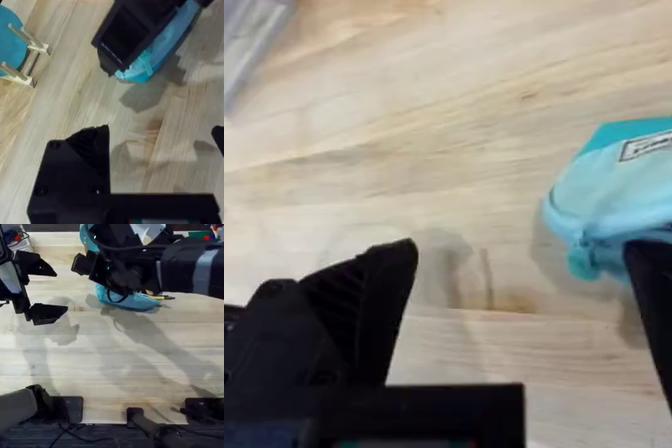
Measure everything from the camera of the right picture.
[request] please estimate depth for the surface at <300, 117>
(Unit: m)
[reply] 0.460 metres
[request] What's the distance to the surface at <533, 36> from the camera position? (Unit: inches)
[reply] 11.4 inches
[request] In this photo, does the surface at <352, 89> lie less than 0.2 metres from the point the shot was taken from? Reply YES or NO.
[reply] NO
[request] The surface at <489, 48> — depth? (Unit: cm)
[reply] 31.2 centimetres
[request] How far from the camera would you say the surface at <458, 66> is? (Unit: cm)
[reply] 33.0 centimetres
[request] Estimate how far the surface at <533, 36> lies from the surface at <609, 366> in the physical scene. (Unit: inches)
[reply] 8.5 inches
